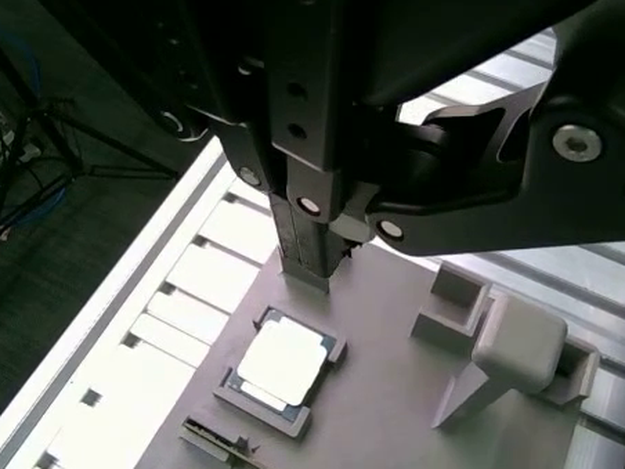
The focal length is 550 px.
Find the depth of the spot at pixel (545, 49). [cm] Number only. 46.5
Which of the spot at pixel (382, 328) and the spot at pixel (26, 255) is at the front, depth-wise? spot at pixel (382, 328)
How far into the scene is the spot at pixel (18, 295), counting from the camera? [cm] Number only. 129.2
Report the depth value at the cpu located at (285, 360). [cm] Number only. 32.8
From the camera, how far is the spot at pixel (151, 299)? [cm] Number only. 37.5
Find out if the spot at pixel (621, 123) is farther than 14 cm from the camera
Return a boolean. False
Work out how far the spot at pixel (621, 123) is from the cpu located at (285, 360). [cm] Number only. 28.2
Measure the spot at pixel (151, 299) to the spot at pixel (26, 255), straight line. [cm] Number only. 111.9
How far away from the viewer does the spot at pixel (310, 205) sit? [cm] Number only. 12.6
